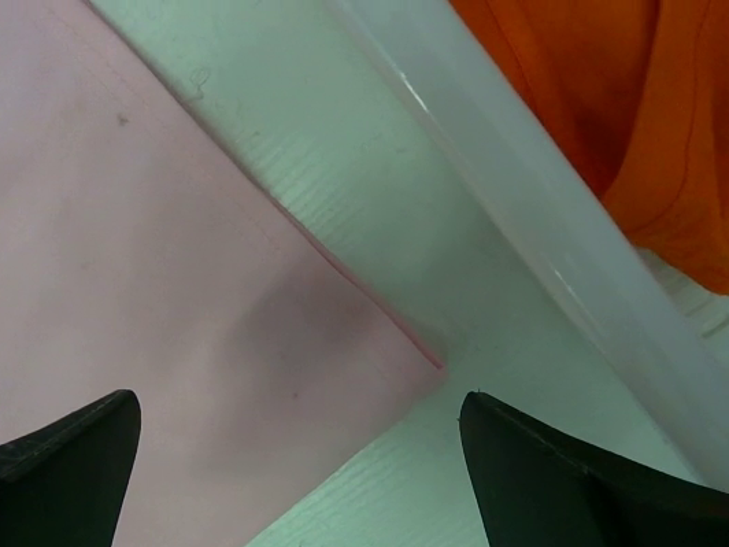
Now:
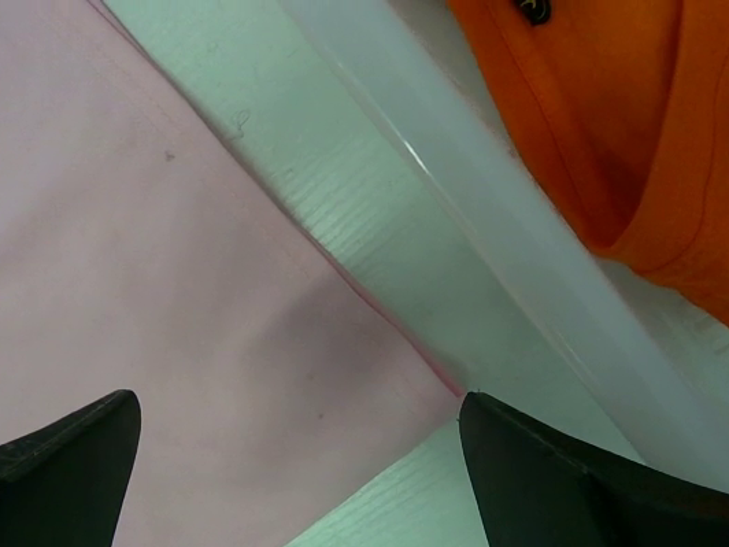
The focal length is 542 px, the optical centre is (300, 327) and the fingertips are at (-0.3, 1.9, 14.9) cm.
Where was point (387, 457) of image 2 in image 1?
[366, 435]
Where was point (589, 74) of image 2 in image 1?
[567, 24]
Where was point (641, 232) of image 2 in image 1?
[627, 187]
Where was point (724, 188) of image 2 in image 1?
[705, 145]
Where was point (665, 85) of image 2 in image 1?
[648, 32]
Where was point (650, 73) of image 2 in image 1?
[630, 21]
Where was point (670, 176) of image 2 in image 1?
[654, 130]
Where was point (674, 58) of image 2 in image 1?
[655, 6]
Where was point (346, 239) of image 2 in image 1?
[317, 206]
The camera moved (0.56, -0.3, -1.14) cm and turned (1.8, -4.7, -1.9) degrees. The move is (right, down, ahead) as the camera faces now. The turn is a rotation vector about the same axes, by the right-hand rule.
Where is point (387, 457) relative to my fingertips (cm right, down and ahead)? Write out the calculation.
Same point in image 1: (366, 435)
Lens distortion: small
Corrected for the turn = (366, 435) rotated by (-1.8, 4.7, 1.9) degrees = (408, 457)
Disparity in x = 408 − 387 = 21 px
Pixels from centre = 408 − 300 = 108 px
Depth = (focal length × move right − pixels from centre × move ahead) / disparity = (542 × 0.56 − 108 × (-1.14)) / 21 = (303.52 − (-123.12)) / 21 = 426.64 / 21 = 20.3 cm
Right of the camera = (x − centre x) × depth / focal length = (387 − 300) × 20.3 / 542 = 3.3 cm
Down from the camera = (y − centre y) × depth / focal length = (457 − 327) × 20.3 / 542 = 4.9 cm
From the fingertips = (right, down, depth) − fingertips = (3.3, 4.9, 20.3) − (-0.3, 1.9, 14.9) = (3.6, 3.0, 5.4) cm
Between the fingers? no
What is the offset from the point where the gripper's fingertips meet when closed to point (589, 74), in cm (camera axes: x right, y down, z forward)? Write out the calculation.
Same point in image 1: (567, 24)
Lens distortion: small
Corrected for the turn = (567, 24) rotated by (-1.8, 4.7, 1.9) degrees = (630, 43)
Disparity in x = 630 − 589 = 41 px
Pixels from centre = 630 − 300 = 330 px
Depth = (focal length × move right − pixels from centre × move ahead) / disparity = (542 × 0.56 − 330 × (-1.14)) / 41 = (303.52 − (-376.2)) / 41 = 679.72 / 41 = 16.6 cm
Right of the camera ≈ 9.0 cm
Down from the camera ≈ -7.9 cm
From the fingertips = (right, down, depth) − fingertips = (9.0, -7.9, 16.6) − (-0.3, 1.9, 14.9) = (9.3, -9.8, 1.7) cm
Between the fingers? no
